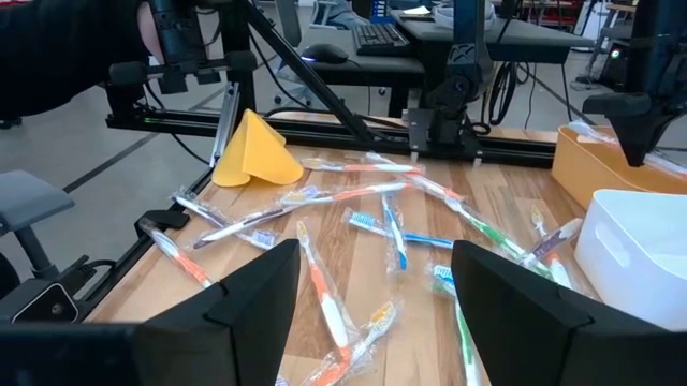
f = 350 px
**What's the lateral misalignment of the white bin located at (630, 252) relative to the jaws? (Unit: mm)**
To line the gripper up with the white bin, it needs to move 249 mm to the right.

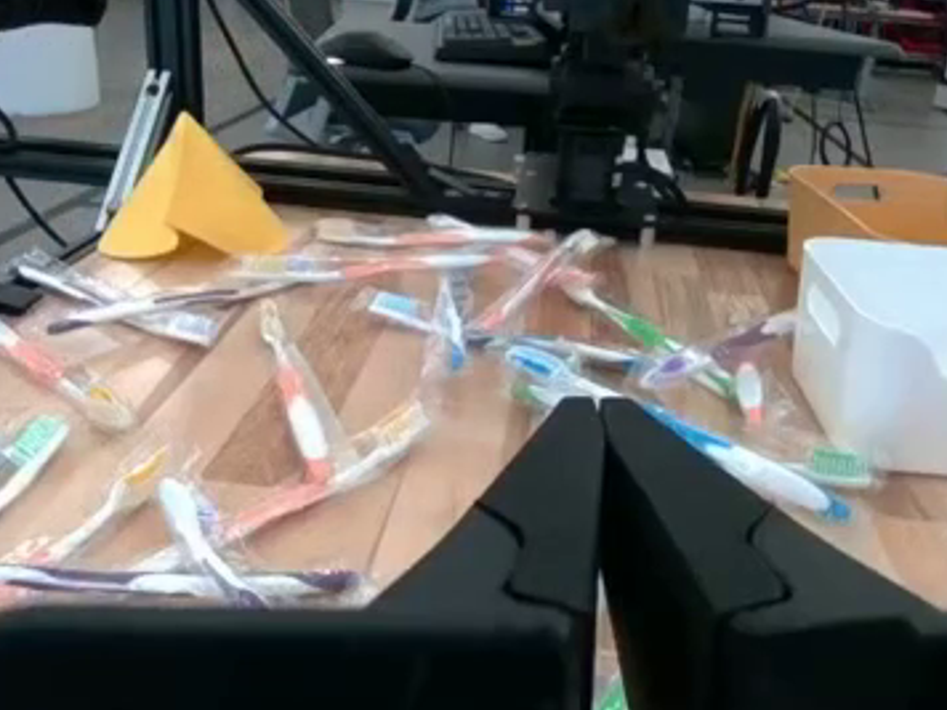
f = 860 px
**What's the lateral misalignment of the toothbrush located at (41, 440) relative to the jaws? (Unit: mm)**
To line the gripper up with the toothbrush located at (41, 440), it needs to move 225 mm to the left.

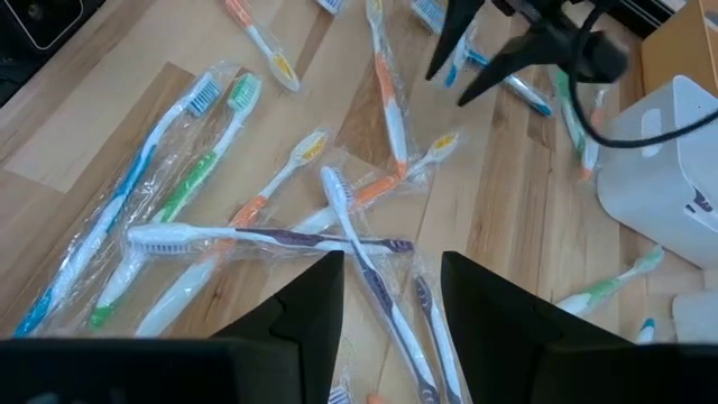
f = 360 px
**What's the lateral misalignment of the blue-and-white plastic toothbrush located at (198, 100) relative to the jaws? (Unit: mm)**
To line the gripper up with the blue-and-white plastic toothbrush located at (198, 100), it needs to move 120 mm to the left.

